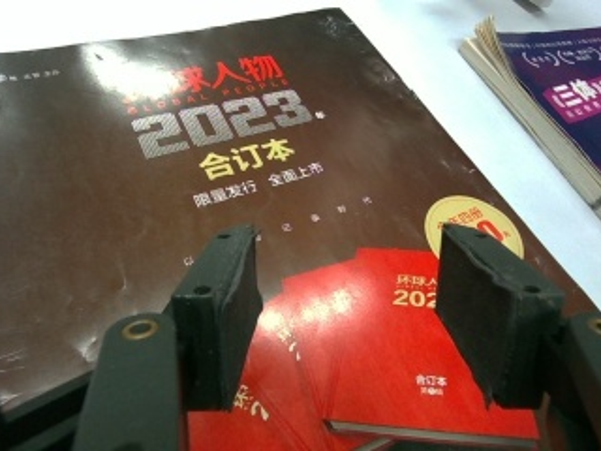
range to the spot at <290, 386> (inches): 5
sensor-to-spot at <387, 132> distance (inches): 8
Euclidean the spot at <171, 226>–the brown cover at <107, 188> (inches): 1
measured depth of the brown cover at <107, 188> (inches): 6
